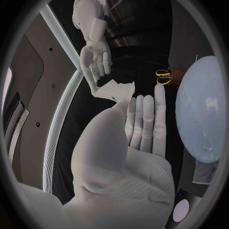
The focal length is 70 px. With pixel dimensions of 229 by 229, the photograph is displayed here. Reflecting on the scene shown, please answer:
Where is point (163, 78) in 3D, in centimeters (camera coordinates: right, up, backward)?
(26.5, 16.0, -28.2)

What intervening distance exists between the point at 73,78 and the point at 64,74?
0.209 meters

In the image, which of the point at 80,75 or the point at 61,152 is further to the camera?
the point at 80,75

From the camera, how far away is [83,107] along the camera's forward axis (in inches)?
36.73

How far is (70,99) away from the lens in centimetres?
111.9

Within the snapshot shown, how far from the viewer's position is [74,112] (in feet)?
3.237

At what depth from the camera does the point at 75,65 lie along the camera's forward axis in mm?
1054

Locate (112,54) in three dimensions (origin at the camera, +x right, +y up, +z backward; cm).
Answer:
(-4.3, 86.3, -96.1)

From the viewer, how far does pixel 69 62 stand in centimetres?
92.5

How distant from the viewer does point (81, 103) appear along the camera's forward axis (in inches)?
38.64

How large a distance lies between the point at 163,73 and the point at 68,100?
1441 mm

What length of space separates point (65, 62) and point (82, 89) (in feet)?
1.869

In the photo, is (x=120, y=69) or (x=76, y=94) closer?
(x=120, y=69)

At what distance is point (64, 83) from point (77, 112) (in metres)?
0.568

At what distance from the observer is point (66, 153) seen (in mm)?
799

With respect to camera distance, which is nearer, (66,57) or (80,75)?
(66,57)

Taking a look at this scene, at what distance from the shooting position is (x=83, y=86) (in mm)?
1138
